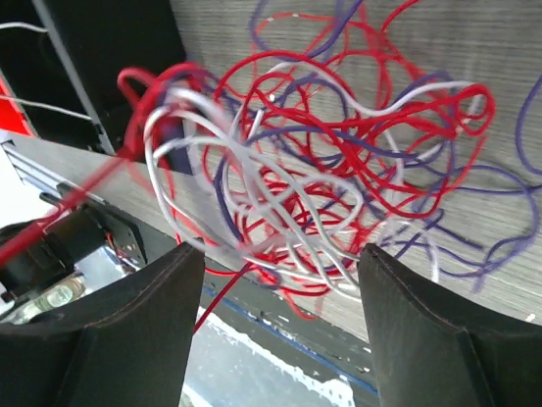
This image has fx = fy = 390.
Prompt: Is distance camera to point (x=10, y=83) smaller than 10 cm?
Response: no

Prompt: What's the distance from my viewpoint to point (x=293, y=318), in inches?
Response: 14.0 in.

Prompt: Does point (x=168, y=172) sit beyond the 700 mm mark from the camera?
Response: no

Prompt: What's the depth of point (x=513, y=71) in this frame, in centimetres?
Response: It's roughly 14.1 cm from the lens.

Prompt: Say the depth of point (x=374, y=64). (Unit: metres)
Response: 0.175 m from the camera.

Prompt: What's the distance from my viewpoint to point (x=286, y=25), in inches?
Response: Somewhere near 7.7 in.

